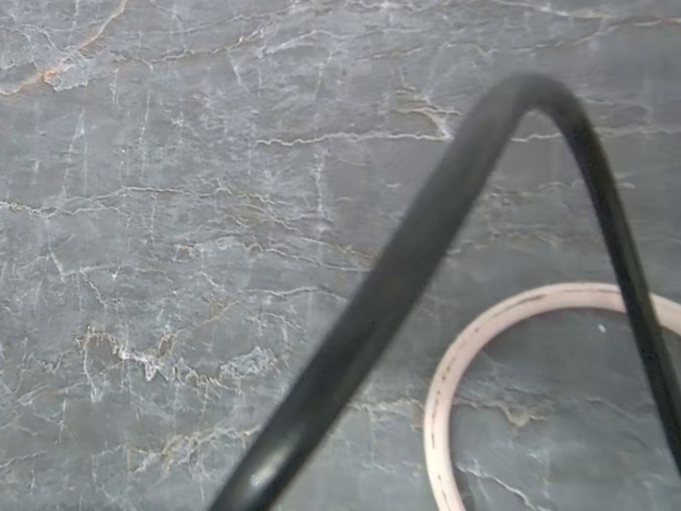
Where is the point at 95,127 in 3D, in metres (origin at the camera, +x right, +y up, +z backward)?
(-0.112, 0.055, -0.226)

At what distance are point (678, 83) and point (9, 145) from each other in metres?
0.264

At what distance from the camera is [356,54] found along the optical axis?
22.3cm

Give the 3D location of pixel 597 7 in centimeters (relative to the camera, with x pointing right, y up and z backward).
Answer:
(8.4, 8.0, -21.9)

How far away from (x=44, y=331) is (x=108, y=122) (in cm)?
9.3

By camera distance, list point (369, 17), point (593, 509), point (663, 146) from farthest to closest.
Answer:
point (369, 17) > point (663, 146) > point (593, 509)

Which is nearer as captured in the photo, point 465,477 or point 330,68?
point 465,477

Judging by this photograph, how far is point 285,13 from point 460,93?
3.11 inches

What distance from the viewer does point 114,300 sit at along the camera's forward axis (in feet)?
0.671

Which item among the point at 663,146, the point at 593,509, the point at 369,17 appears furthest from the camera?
the point at 369,17

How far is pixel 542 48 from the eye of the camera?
0.712 ft

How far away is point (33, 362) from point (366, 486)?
0.140m

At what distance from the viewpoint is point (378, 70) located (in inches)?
8.70

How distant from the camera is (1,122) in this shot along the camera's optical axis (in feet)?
0.764

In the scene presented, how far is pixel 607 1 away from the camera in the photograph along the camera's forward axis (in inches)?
8.63

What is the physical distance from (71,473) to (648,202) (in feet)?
0.713

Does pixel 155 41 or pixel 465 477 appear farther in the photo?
pixel 155 41

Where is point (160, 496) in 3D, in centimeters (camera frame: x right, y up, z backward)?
(-6.6, -8.3, -18.5)

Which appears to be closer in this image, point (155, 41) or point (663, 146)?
point (663, 146)

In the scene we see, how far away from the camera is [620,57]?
214 mm

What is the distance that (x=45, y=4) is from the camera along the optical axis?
0.248 m

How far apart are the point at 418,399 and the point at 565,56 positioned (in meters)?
0.123

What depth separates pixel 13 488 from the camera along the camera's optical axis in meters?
0.188
